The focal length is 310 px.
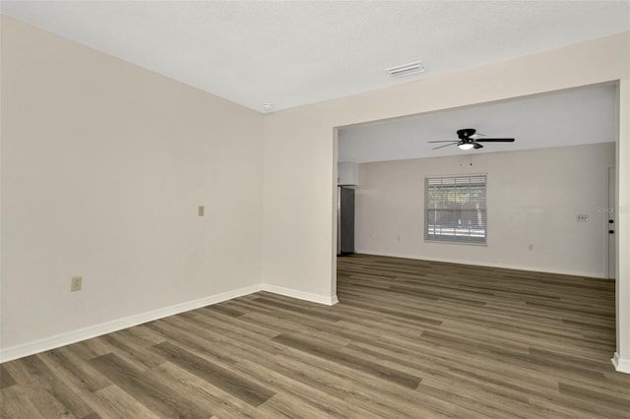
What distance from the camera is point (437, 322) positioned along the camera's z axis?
320 cm

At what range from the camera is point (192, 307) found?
349 centimetres

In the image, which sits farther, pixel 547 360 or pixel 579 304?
pixel 579 304

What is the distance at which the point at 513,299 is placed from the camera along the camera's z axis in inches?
162

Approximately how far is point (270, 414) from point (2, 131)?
2.72 m

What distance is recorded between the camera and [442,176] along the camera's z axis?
7309 mm

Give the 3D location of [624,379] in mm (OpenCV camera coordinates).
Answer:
(2137, 1172, 2109)

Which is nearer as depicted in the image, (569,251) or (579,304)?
(579,304)

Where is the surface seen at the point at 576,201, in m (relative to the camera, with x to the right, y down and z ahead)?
(5.06, -0.16, 5.92)

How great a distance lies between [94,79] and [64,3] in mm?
696

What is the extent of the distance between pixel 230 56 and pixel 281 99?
112 centimetres

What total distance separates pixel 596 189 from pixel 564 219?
0.75 metres

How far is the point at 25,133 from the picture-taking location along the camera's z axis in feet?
7.66

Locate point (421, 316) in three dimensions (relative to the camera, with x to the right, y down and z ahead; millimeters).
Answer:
(1181, 1181, 3379)

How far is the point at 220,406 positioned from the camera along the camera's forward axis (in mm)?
1777

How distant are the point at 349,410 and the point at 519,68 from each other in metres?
3.02

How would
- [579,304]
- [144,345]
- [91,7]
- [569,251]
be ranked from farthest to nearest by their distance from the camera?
[569,251] → [579,304] → [144,345] → [91,7]

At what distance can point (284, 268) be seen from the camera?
4.19 metres

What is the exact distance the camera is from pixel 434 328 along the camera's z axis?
303cm

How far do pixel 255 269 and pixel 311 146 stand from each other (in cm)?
189

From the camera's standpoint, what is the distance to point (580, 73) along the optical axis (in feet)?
8.00

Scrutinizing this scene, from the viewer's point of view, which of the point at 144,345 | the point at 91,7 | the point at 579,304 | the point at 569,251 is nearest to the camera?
the point at 91,7

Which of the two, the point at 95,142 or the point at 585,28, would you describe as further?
the point at 95,142
